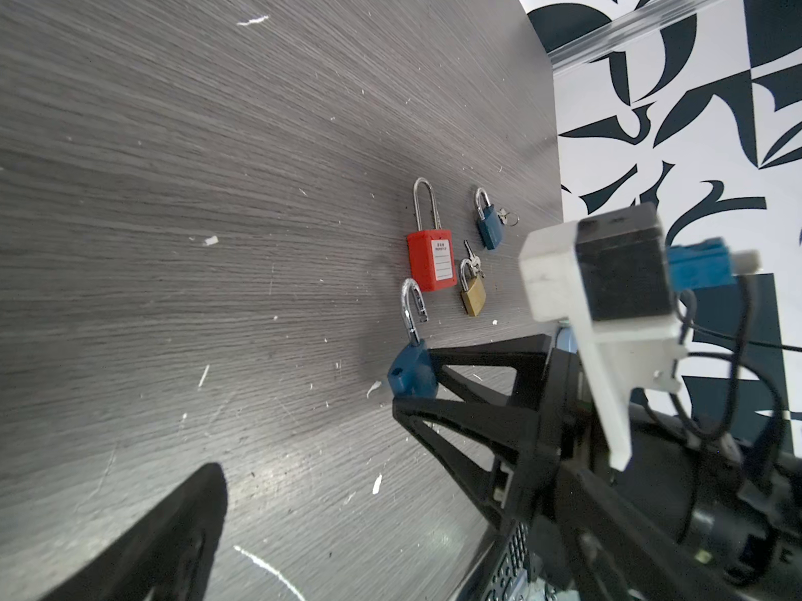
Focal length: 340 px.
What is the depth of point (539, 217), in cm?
56.7
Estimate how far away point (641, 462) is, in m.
0.144
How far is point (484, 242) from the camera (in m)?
0.388
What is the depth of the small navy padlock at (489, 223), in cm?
36.8
